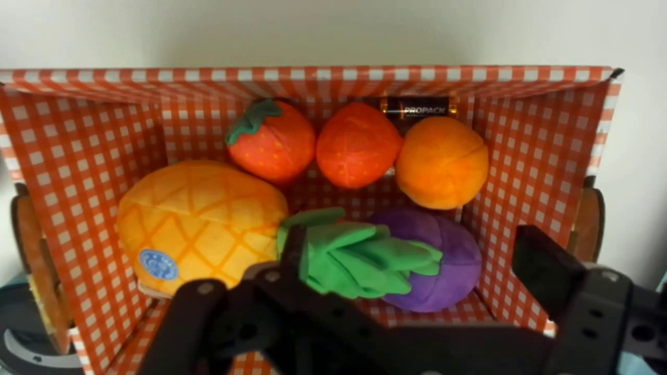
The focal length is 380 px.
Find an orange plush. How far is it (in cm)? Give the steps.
Position in the image: (442, 162)
Edges: (428, 208), (458, 121)
Size in pixels = √((458 − 428)² + (208 − 121)²) = 92 px
Actual size ≈ 5.5 cm
Depth = focal length × actual size / size in pixels = 380 × 5.5 / 92 = 22.7 cm
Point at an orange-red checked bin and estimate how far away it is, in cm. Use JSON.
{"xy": [67, 172], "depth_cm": 19.4}
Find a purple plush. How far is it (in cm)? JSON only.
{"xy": [459, 260], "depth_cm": 23.1}
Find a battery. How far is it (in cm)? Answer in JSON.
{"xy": [425, 107], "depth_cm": 24.0}
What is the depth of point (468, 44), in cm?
24.3
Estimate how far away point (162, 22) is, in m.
0.24
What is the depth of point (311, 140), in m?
0.23
